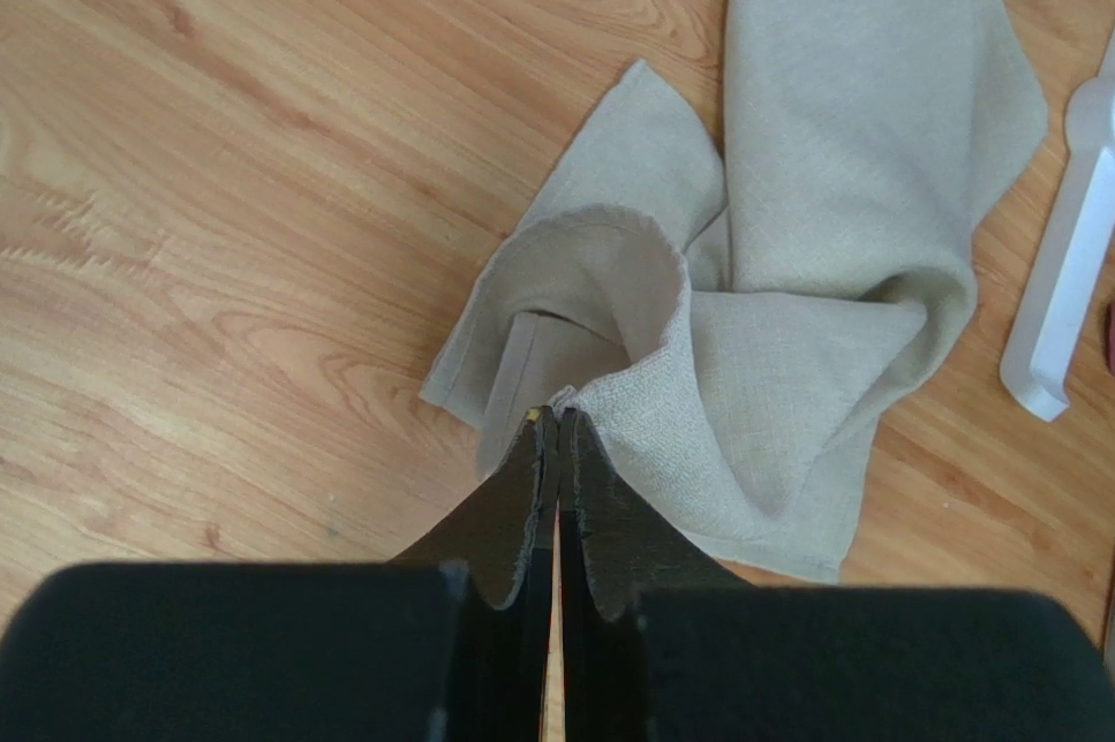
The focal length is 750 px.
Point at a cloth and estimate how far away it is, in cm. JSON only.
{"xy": [739, 290], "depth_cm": 33.4}
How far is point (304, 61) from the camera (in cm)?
29.7
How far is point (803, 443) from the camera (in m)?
0.297
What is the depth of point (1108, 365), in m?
0.463
